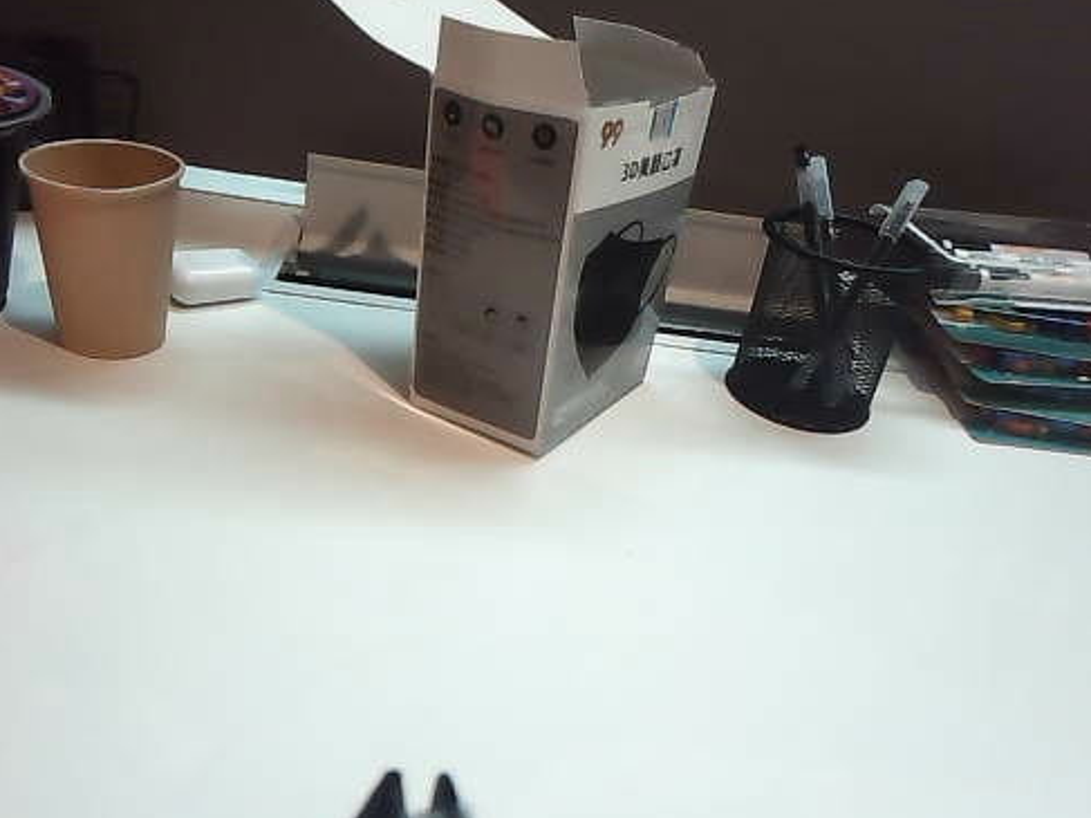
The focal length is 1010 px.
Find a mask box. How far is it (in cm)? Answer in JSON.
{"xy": [554, 234], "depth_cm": 44.2}
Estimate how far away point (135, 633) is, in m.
0.357
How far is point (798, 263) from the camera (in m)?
0.538
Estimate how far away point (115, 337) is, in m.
0.516
